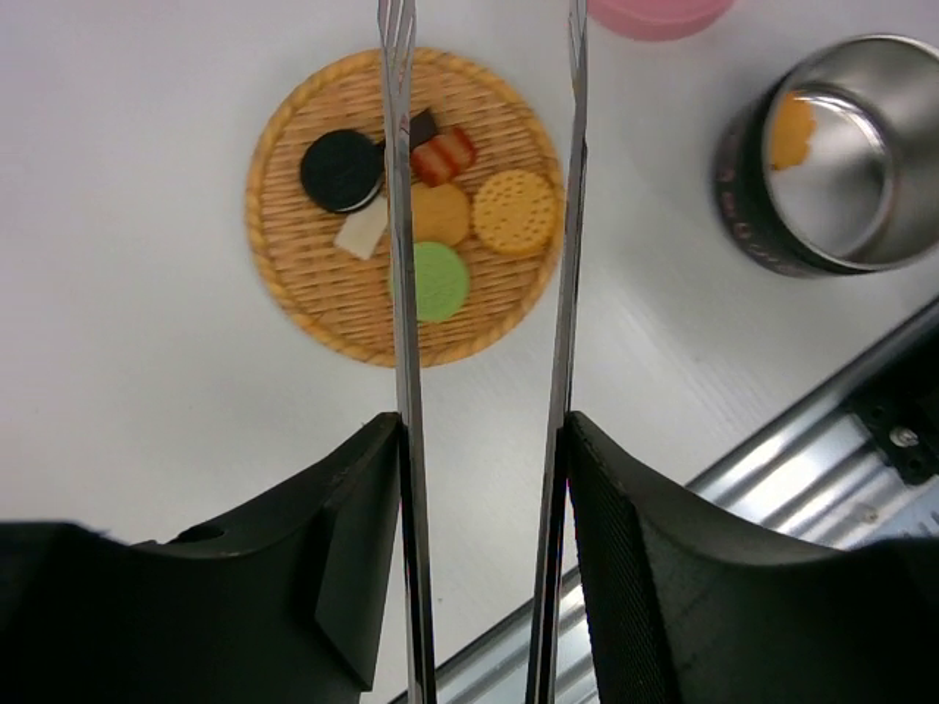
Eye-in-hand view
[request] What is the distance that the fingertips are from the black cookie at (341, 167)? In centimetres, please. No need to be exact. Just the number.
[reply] 21
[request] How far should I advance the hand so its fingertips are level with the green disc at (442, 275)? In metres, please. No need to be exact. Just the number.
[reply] 0.16
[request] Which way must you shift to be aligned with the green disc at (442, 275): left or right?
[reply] left
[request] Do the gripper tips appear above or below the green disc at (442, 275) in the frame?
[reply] Below.
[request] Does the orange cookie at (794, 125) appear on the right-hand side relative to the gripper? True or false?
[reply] True.
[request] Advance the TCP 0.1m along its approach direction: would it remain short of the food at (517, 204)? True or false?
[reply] True.
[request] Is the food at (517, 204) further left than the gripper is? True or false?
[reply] False.
